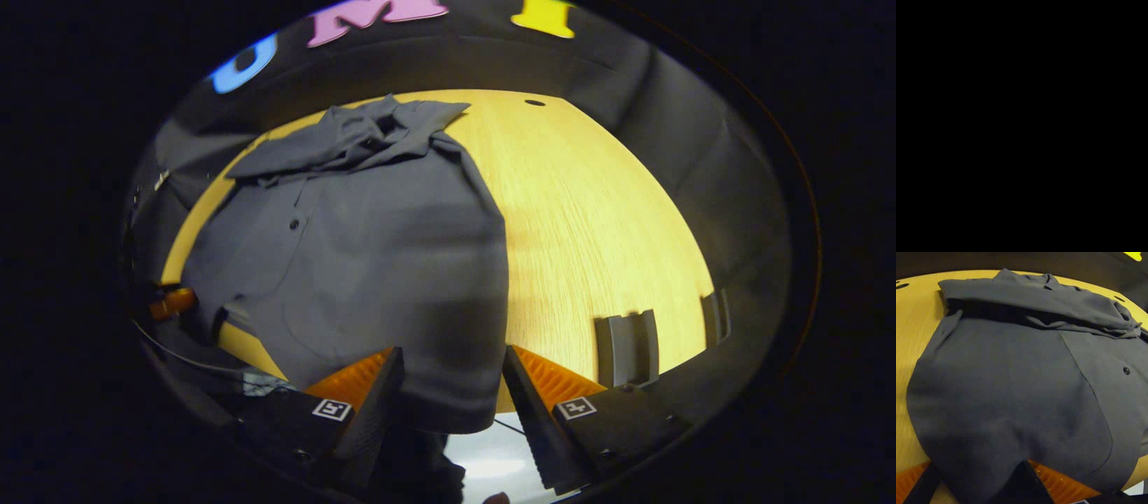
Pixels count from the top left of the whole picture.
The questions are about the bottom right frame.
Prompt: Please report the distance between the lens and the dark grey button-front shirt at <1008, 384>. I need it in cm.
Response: Approx. 18 centimeters.

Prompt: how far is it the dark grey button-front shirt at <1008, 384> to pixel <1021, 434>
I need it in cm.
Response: Approx. 6 centimeters.

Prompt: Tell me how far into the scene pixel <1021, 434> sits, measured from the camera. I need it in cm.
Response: Approx. 14 centimeters.

